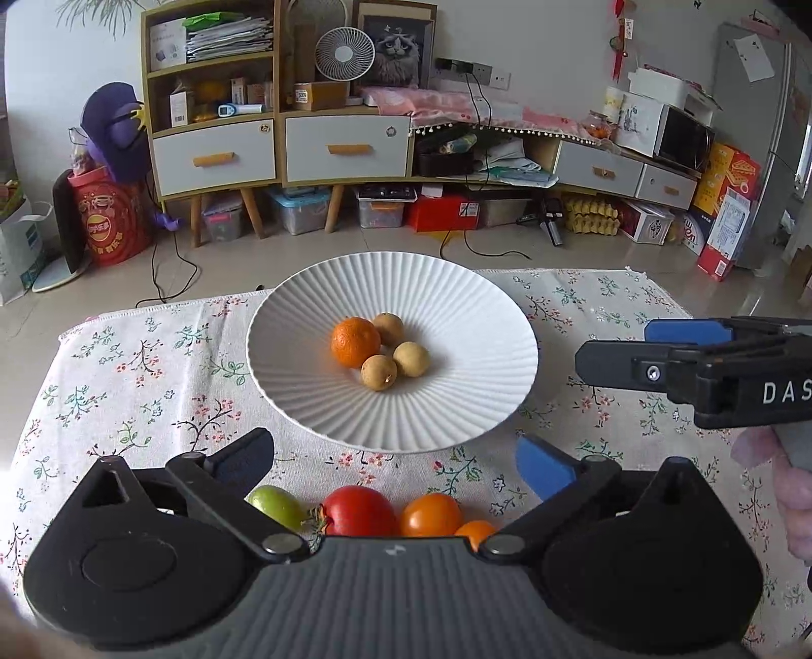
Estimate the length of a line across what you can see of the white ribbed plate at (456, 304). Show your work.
Physical span ≈ 19.9 cm
Edge pixels: (245, 352), (538, 352)
Span in pixels = 538 - 245 = 293 px
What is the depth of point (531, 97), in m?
1.157
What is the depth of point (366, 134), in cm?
92.8
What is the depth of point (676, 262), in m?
1.332
